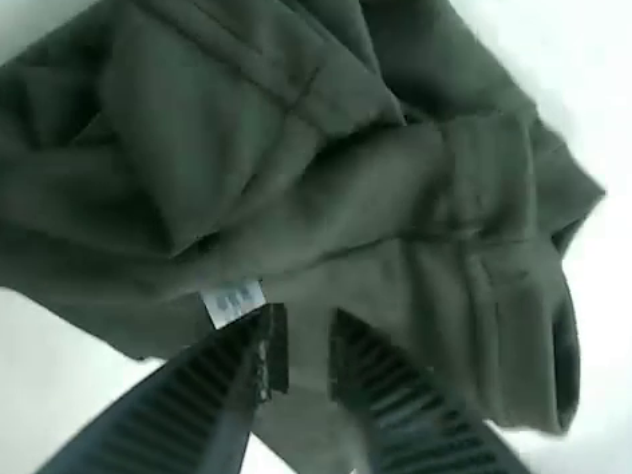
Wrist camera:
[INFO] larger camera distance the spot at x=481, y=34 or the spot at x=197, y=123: the spot at x=481, y=34
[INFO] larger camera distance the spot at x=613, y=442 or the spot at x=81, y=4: the spot at x=613, y=442
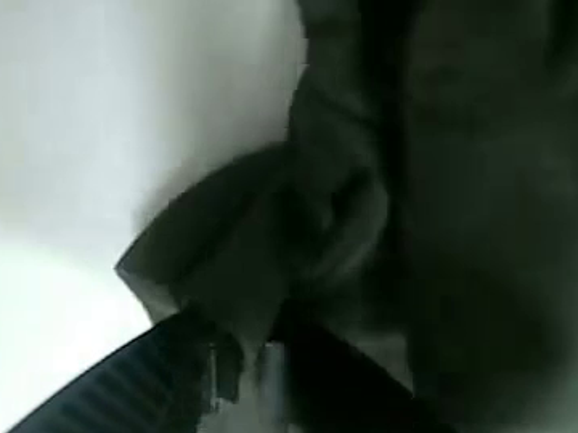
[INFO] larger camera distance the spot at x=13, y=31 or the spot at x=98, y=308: the spot at x=98, y=308
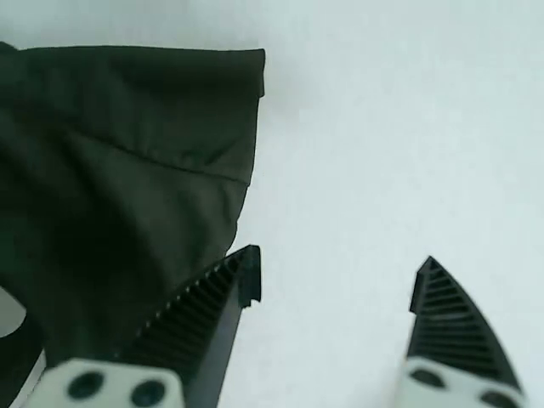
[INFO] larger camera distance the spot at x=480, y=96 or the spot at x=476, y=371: the spot at x=480, y=96
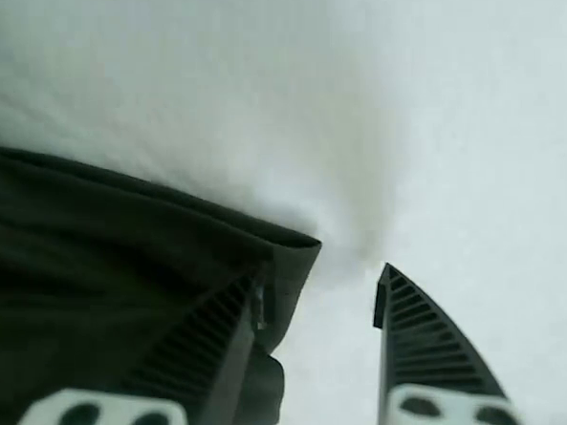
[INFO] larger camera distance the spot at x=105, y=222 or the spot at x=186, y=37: the spot at x=105, y=222
